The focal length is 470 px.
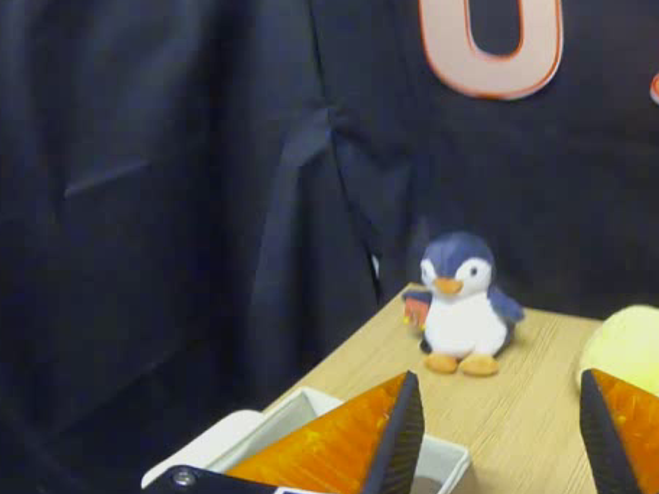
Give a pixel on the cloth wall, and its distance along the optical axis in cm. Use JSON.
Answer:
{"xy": [140, 80], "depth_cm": 82.7}

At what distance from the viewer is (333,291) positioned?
1188 millimetres

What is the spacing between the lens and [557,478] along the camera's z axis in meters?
0.44

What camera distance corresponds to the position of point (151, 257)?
911 mm

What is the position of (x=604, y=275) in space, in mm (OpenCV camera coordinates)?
(474, 69, 731)

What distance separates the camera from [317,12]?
38.23 inches

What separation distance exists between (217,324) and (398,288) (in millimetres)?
467

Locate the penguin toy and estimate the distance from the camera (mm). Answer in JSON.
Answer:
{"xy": [460, 304], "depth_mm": 639}

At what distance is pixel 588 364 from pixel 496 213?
444 millimetres

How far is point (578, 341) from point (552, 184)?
31.5 centimetres

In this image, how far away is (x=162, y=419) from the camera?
93.8 centimetres

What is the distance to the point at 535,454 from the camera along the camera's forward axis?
1.588 feet

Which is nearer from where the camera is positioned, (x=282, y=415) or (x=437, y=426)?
(x=282, y=415)

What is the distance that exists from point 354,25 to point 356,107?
0.21m

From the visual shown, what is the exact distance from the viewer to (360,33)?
927 mm

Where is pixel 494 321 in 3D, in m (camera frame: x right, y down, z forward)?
(0.224, 0.124, 0.631)

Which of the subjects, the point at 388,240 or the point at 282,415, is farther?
the point at 388,240

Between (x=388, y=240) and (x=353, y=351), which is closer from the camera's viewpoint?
(x=353, y=351)

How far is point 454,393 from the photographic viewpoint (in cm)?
62.4

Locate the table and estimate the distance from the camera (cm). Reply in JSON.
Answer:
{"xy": [515, 454], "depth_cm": 49.7}
